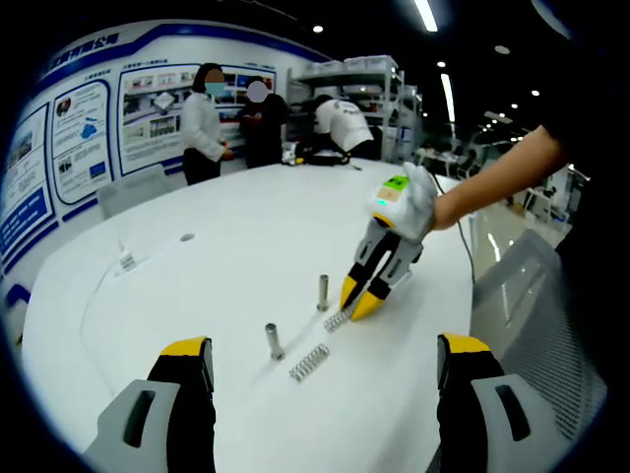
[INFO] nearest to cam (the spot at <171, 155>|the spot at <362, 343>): The spot at <362, 343>.
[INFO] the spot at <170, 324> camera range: 229 millimetres.
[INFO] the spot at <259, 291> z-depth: 311 millimetres.
